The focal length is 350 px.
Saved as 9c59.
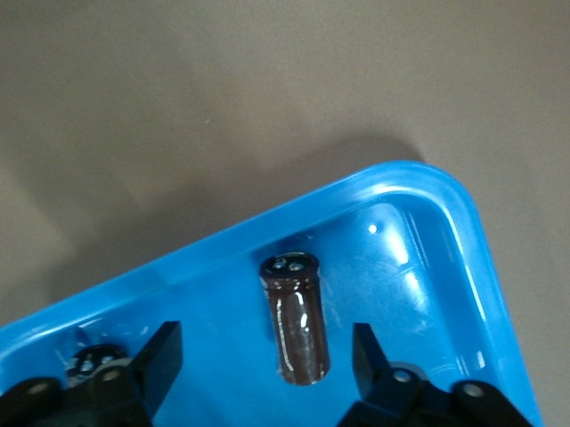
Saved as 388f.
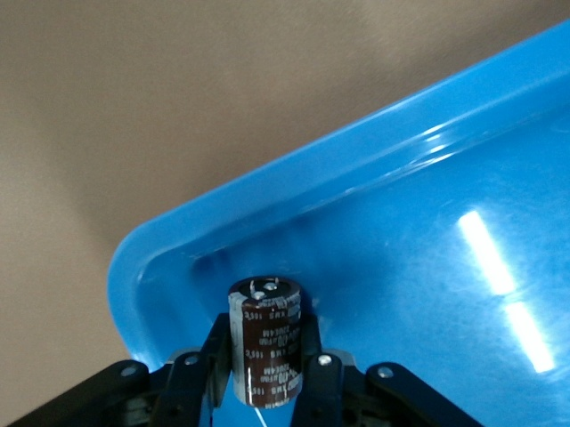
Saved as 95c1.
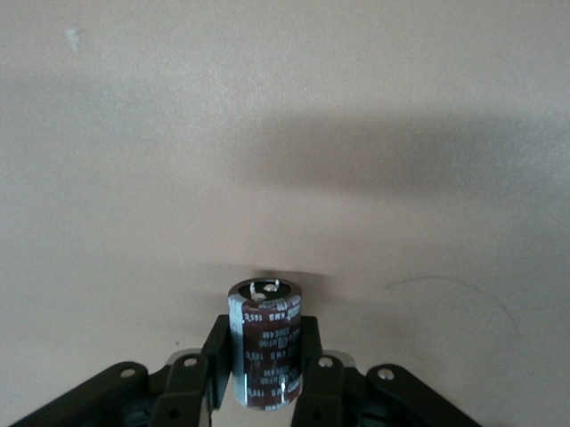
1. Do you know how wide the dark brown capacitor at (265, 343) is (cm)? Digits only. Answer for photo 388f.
2.7
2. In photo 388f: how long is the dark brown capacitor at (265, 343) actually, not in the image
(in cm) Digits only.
5.2
